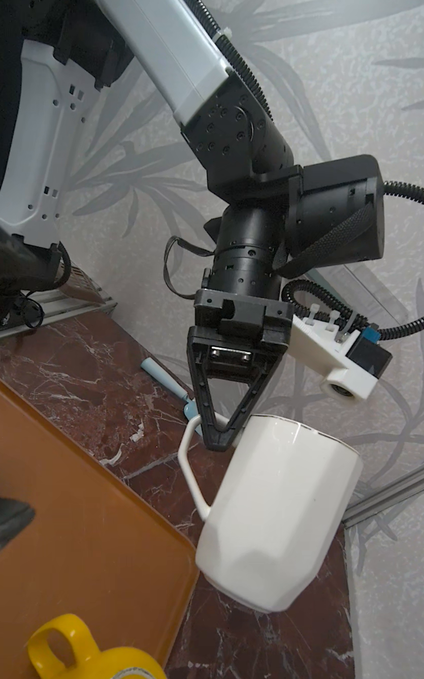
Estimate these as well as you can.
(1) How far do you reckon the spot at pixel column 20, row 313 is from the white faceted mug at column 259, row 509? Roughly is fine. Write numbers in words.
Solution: Four hundred ninety-five millimetres
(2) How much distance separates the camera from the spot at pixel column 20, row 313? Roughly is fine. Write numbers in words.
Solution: Five hundred fifty-six millimetres
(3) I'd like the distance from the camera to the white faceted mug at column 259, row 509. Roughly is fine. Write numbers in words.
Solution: One hundred ninety-seven millimetres
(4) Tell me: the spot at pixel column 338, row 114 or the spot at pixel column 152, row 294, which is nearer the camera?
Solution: The spot at pixel column 338, row 114
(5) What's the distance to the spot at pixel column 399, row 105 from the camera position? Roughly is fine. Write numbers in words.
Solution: Five hundred ninety-eight millimetres
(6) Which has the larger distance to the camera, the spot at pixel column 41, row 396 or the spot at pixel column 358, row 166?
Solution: The spot at pixel column 41, row 396
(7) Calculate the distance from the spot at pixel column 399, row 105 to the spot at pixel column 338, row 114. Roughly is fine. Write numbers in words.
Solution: Eighty-seven millimetres
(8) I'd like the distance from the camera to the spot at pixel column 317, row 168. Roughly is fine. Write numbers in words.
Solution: Two hundred seventy-one millimetres
